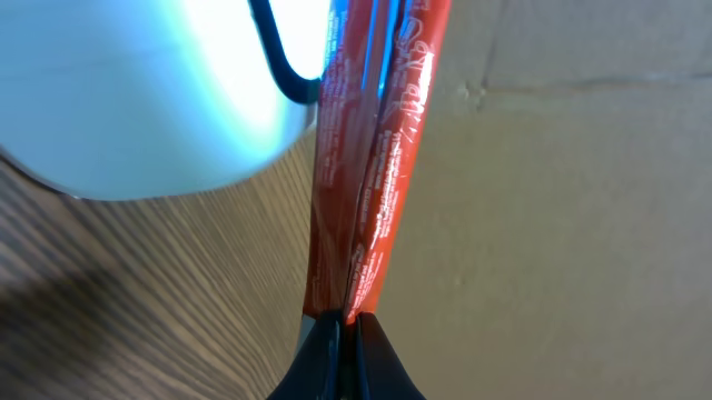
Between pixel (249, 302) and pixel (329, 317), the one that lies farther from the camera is pixel (249, 302).
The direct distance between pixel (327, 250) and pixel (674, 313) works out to 357 mm.
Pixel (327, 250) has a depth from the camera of 87 mm.
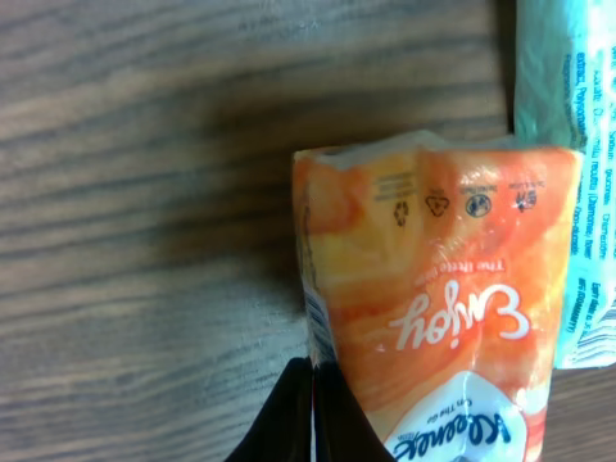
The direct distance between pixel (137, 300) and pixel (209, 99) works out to 54 mm.
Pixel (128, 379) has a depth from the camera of 114 mm.
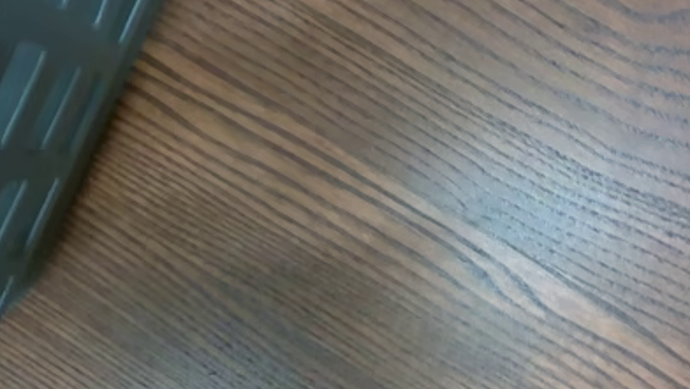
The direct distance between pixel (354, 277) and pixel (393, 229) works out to 24 mm.
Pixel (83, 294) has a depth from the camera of 228 mm.
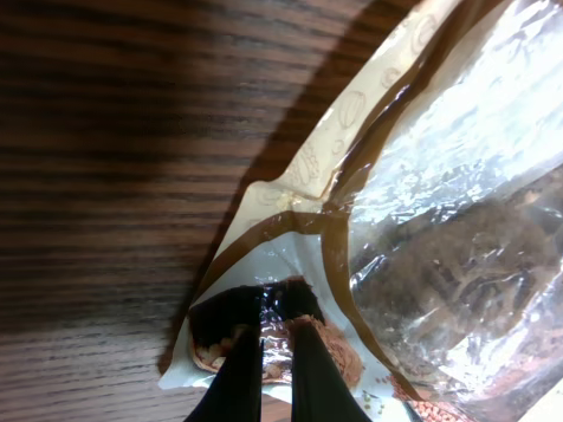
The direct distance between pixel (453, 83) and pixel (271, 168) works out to 39 mm.
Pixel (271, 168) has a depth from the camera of 72 mm.
